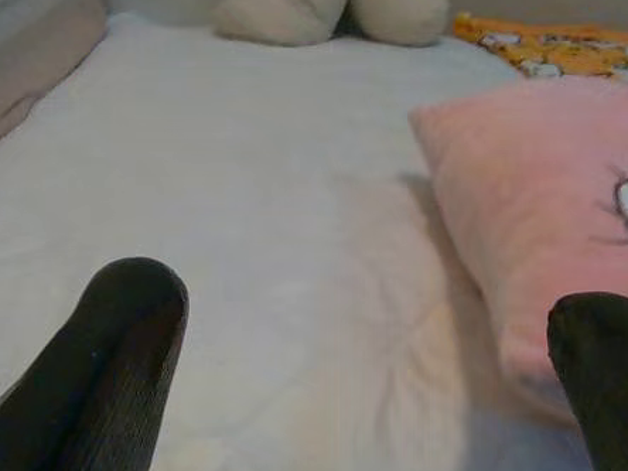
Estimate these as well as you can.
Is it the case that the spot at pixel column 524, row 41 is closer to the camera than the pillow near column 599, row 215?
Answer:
No.
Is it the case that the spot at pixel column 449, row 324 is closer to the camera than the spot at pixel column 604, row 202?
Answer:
No.
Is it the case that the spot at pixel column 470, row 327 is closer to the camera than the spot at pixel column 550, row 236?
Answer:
No.
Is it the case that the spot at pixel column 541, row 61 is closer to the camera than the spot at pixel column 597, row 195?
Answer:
No.
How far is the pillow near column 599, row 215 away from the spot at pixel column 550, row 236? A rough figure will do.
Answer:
The distance is about 1 inch.
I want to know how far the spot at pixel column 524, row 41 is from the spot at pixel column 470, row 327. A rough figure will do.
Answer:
Best guess: 41 inches.
